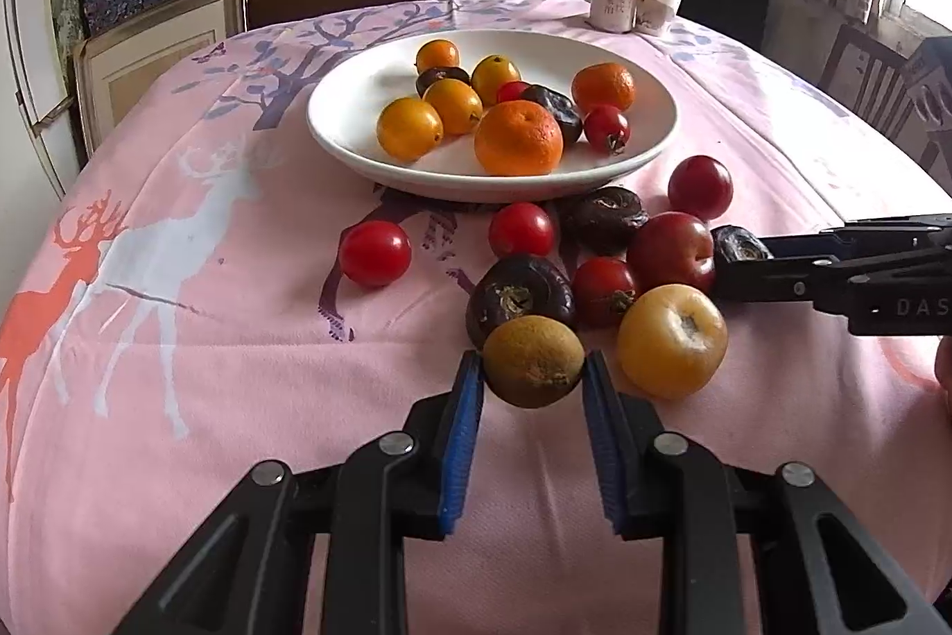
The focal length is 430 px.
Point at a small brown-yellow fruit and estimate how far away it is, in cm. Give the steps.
Position in the image: (534, 361)
Opposite edges: (488, 383), (578, 338)
Apparent size = √((578 - 488)² + (383 - 338)²) = 101 px
Physical size ≈ 2.8 cm
Depth = focal length × physical size / apparent size = 430 × 2.8 / 101 = 11.9 cm
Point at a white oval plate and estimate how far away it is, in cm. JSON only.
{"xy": [361, 136], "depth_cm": 25.8}
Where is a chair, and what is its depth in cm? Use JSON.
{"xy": [864, 80], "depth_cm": 70.2}
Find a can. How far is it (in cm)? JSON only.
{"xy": [614, 1], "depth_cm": 50.6}
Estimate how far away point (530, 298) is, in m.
0.162
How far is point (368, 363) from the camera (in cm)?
15.5
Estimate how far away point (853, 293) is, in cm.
11.3
